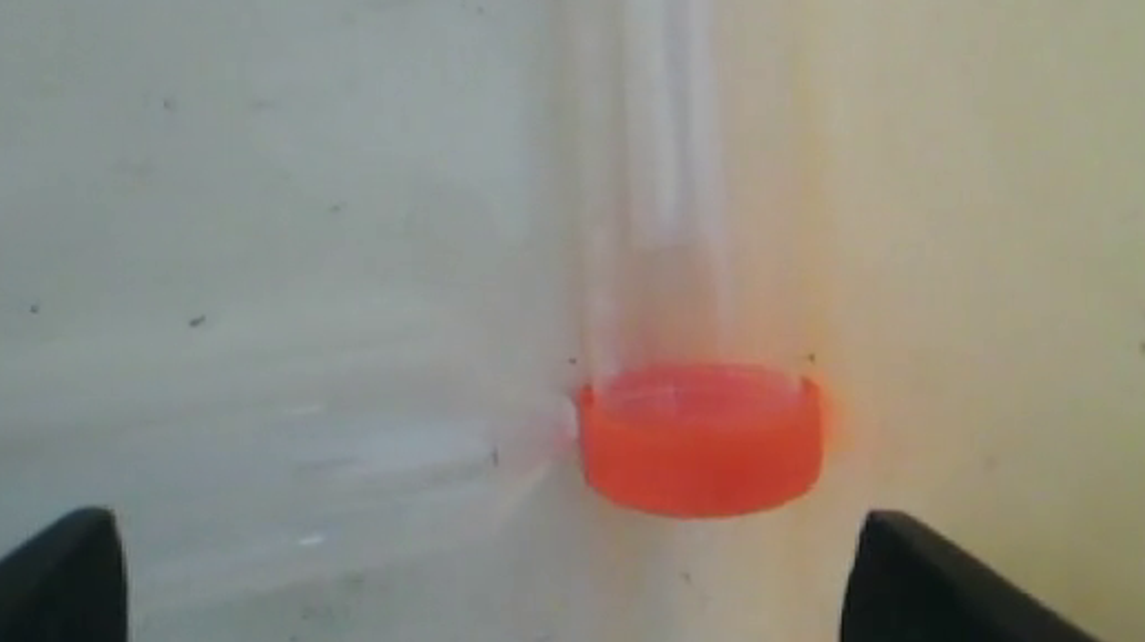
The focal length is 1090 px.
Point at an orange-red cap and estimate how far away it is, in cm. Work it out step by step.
Position in the image: (681, 439)
Edges: (581, 440), (820, 440)
Apparent size = 820 - 581 = 239 px
True size ~ 3.5 cm
Distance = focal length * true size / apparent size = 1090 * 3.5 / 239 = 16.0 cm
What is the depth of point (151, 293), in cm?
14.2
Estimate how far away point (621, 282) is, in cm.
15.9
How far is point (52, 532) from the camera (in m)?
0.108
